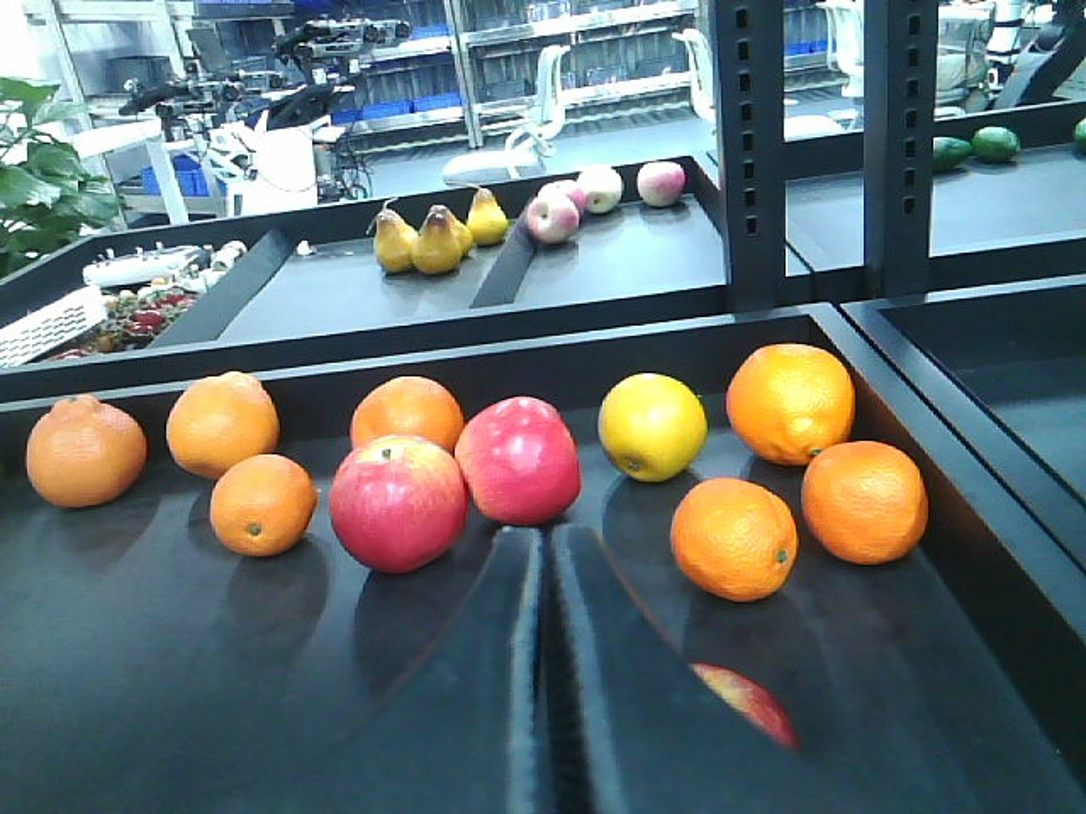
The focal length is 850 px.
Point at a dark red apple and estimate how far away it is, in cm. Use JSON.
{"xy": [518, 462], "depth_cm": 58.7}
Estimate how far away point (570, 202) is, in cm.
130.2
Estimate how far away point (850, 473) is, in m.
0.525
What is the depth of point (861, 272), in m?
0.846
